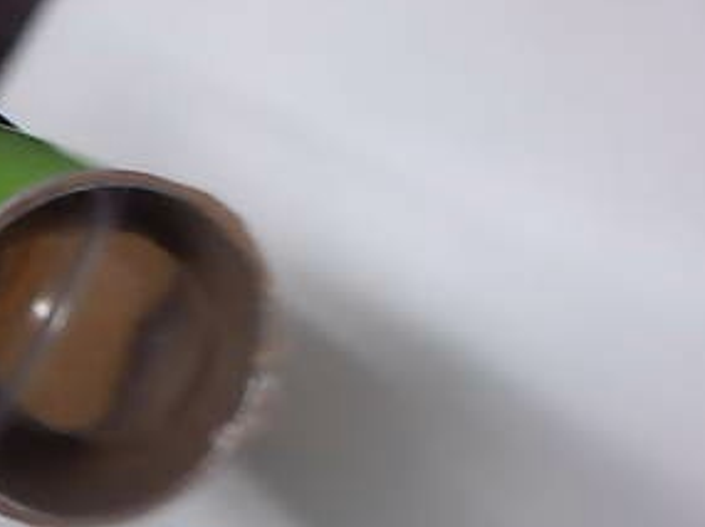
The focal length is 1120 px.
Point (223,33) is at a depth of 46.9cm.
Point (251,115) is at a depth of 42.9cm.
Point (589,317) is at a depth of 29.3cm.
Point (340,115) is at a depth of 39.3cm.
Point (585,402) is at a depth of 28.4cm.
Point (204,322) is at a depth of 23.8cm.
